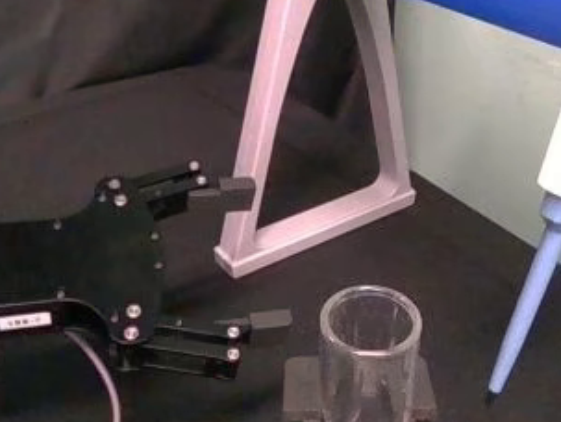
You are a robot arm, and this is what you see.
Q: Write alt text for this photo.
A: A black robotic gripper reaches across a dark surface near a clear glass container, a metallic frame and a blue-tipped tool.
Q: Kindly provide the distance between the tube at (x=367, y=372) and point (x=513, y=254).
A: Best guess: 0.422 meters.
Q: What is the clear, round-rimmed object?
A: It is a clear cylindrical container, like a glass or beaker.
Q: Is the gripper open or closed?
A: Open
